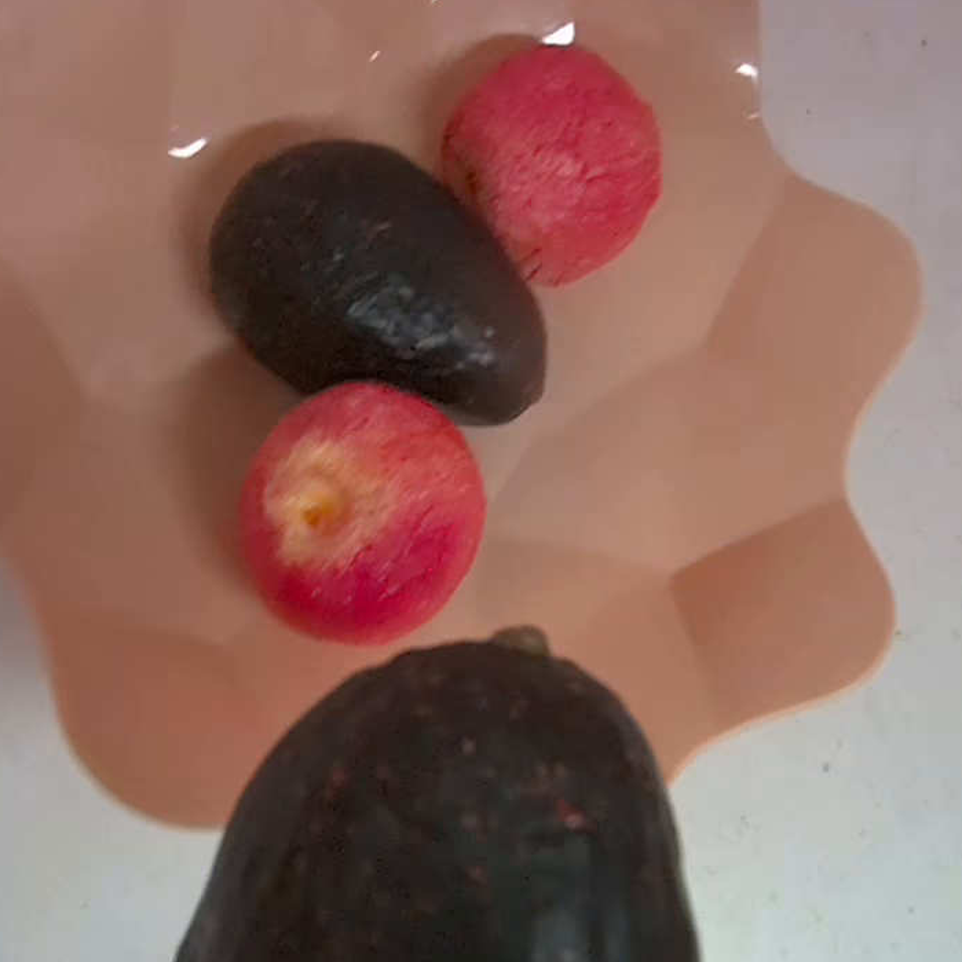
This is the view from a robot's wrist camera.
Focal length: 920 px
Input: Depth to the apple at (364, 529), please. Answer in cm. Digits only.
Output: 20.3
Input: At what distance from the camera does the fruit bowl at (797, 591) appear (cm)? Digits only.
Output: 24.1
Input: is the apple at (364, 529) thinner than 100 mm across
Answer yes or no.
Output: Yes.
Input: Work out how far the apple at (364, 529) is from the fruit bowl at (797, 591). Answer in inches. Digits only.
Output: 4.7
